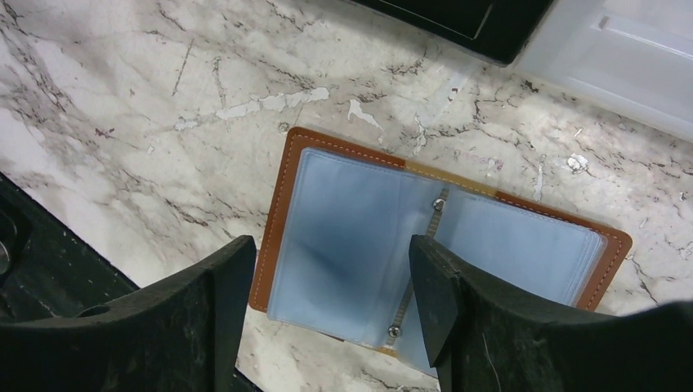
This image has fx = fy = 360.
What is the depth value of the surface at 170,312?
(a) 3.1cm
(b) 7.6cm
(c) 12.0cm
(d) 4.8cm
(b) 7.6cm
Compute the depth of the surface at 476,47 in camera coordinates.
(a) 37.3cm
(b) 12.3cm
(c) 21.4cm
(b) 12.3cm
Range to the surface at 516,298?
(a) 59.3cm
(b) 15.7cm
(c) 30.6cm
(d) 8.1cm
(d) 8.1cm
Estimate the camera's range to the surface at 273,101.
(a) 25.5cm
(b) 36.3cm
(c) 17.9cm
(c) 17.9cm
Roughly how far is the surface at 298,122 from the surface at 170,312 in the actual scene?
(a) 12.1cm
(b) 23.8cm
(a) 12.1cm
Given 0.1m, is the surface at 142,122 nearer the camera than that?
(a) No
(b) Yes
(a) No
